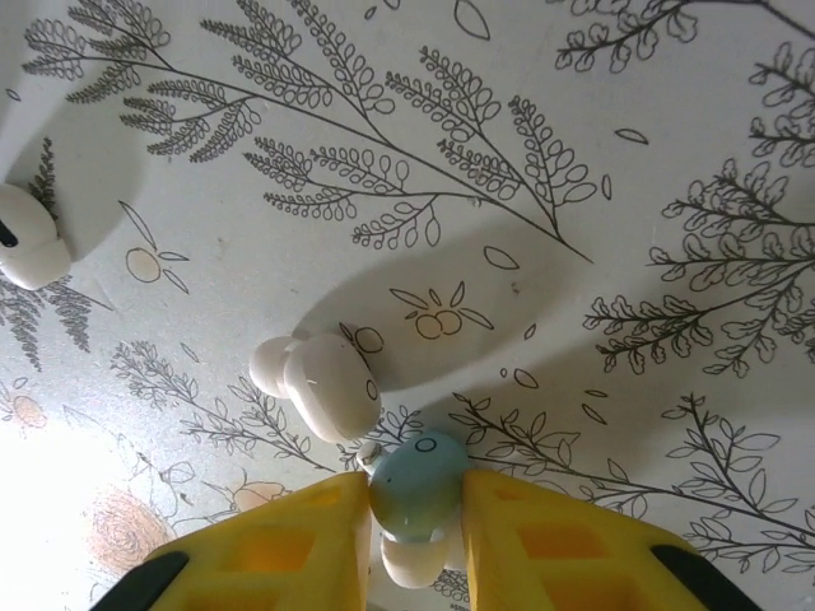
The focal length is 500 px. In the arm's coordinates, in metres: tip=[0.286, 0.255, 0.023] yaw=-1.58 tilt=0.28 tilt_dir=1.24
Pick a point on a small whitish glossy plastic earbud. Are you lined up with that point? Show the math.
Small whitish glossy plastic earbud: at (321, 372)
Where the gripper would land: (417, 494)
Error right in the picture: about -0.017 m
Error up in the picture: about 0.024 m
Picture right, in the arm's axes = (cos(yaw), sin(yaw)) = (cos(-1.58), sin(-1.58)) = (-0.009, -1.000)
Picture up, in the arm's axes = (-sin(yaw), cos(yaw)) = (1.000, -0.009)
Move = error right * picture right + error up * picture up = -0.017 * (-0.009, -1.000) + 0.024 * (1.000, -0.009) = (0.024, 0.017) m
New position = tip + move = (0.286, 0.255) + (0.024, 0.017) = (0.310, 0.272) m
Length of the move = sqrt(0.024^2 + 0.017^2) = 0.029 m
Lined up (within 0.02 m)? 0.029 >= 0.02, so no
